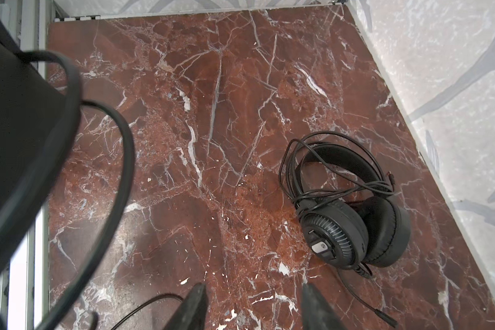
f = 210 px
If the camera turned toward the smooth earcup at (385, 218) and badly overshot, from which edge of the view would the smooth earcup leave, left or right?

Left.

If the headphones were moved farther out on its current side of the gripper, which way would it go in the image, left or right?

Right.

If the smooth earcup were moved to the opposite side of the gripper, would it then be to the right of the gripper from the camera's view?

No.

